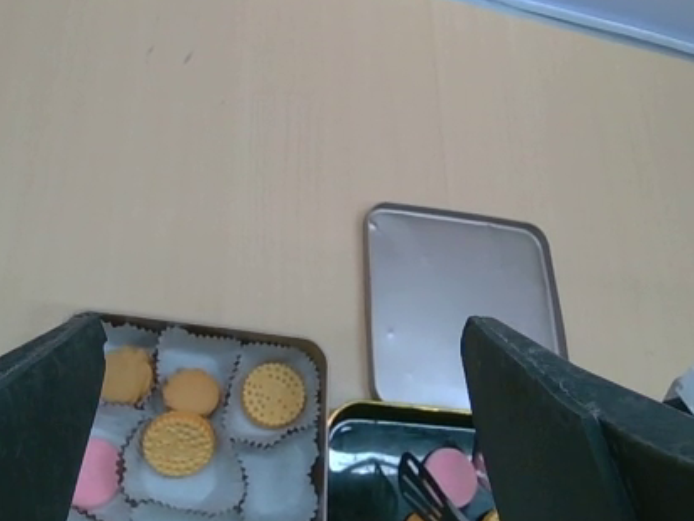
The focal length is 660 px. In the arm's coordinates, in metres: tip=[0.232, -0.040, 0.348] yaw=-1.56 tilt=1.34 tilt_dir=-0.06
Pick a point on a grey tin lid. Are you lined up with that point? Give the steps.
Grey tin lid: at (444, 268)
Where the gripper would land if lowered vertically: (165, 483)
Offset right in the picture ≈ 0.227 m
Offset up in the picture ≈ 0.187 m
Picture right, in the arm's axes = (cos(yaw), sin(yaw)) = (cos(-1.56), sin(-1.56)) = (0.011, -1.000)
Picture up, in the arm's axes = (-sin(yaw), cos(yaw)) = (1.000, 0.011)
Move = offset right × picture right + offset up × picture up = 0.227 × (0.011, -1.000) + 0.187 × (1.000, 0.011) = (0.189, -0.225) m
Target = tip + move = (0.232, -0.040) + (0.189, -0.225) = (0.421, -0.265) m
Distance to move = √(0.189² + (-0.225)²) = 0.294 m
Lined up (within 0.02 m)? 0.294 ≥ 0.02, so no
